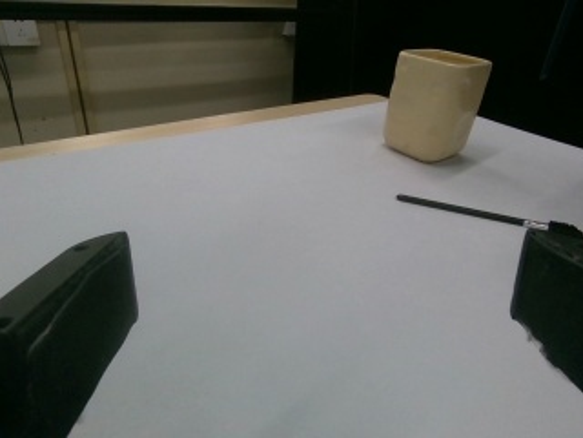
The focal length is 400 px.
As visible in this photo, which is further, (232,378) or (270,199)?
(270,199)

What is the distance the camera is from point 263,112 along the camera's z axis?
64.0cm

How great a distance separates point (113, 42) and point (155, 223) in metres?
1.33

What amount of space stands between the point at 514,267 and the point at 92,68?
147.8cm

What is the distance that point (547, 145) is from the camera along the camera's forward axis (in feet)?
1.83

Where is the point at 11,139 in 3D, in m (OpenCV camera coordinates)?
(-0.927, -0.263, 1.284)

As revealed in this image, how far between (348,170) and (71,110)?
1.31 meters

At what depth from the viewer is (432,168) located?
45.0 centimetres

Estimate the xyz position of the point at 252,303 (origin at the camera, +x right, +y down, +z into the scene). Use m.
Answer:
(-0.024, 0.053, 0.246)

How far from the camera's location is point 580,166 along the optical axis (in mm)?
496

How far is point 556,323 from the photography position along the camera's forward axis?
7.8 centimetres

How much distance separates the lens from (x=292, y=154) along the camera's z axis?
449 mm

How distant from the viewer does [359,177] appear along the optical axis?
41.2 centimetres

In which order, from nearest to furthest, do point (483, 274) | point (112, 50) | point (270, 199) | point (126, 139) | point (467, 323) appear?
1. point (467, 323)
2. point (483, 274)
3. point (270, 199)
4. point (126, 139)
5. point (112, 50)

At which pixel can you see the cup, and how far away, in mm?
(434, 103), 422 mm

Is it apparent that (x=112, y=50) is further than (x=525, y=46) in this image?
Yes

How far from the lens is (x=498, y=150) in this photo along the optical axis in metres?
0.52

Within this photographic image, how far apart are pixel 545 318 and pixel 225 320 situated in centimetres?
18.1
